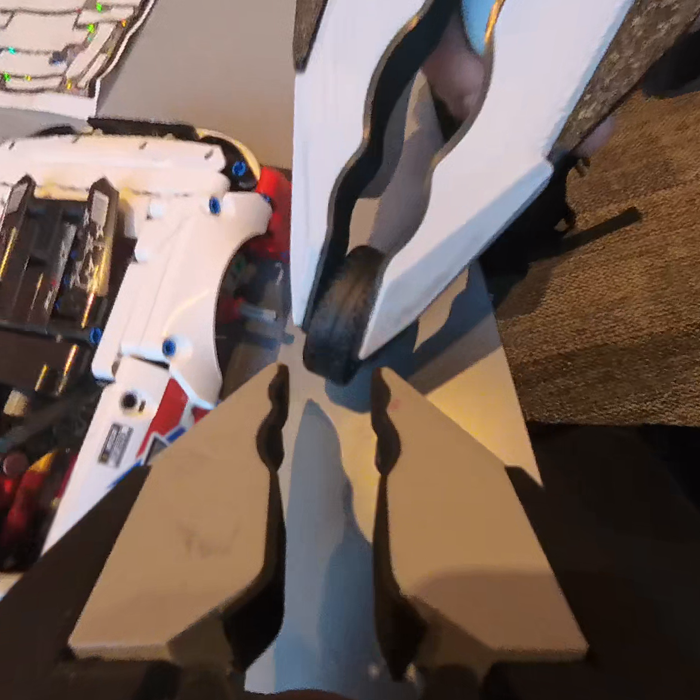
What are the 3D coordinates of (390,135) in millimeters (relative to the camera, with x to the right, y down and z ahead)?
(12, -64, 161)

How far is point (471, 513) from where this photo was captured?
0.081m

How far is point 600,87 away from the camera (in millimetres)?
114

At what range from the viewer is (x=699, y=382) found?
2.533 ft

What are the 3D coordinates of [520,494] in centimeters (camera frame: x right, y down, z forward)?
(3.1, 2.7, 8.6)

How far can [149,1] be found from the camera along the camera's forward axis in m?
0.283

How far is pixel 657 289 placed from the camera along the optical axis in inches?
33.30

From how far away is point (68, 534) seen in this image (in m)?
0.074

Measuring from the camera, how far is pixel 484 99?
121mm

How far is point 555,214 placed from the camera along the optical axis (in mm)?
877

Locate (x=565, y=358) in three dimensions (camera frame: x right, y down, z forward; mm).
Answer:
(366, 27, 841)

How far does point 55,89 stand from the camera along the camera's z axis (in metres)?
0.273
